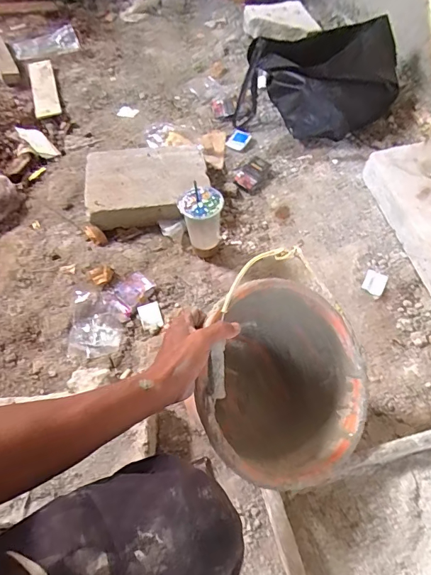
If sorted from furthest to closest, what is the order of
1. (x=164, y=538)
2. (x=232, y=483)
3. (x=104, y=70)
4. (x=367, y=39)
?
(x=104, y=70), (x=367, y=39), (x=232, y=483), (x=164, y=538)

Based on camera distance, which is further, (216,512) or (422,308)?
(422,308)

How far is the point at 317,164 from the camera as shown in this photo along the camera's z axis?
40.62 inches

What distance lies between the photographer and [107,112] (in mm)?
1112

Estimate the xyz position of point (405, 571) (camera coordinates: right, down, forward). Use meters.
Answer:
(0.250, 0.373, 0.545)

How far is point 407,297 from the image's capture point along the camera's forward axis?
84.4 centimetres

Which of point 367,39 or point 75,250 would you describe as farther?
point 367,39

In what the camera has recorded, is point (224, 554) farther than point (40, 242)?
No

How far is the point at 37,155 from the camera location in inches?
39.60

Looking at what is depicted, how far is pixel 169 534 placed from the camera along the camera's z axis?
370 millimetres

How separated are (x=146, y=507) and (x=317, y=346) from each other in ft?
1.302

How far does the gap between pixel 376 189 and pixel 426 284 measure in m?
0.231

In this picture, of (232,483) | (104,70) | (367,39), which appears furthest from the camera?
(104,70)

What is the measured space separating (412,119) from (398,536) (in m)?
0.943

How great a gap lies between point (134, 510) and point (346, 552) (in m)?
0.358

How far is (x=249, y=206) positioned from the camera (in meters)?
0.995

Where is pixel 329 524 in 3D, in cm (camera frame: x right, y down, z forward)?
(16.3, 33.9, 59.2)

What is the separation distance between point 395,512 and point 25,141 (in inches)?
41.97

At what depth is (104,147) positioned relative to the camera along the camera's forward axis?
105.1 centimetres

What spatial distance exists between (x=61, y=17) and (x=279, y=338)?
0.997 meters

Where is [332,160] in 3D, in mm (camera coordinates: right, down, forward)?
(290, -312, 1023)

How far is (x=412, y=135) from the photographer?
3.426ft

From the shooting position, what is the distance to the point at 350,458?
0.596 metres
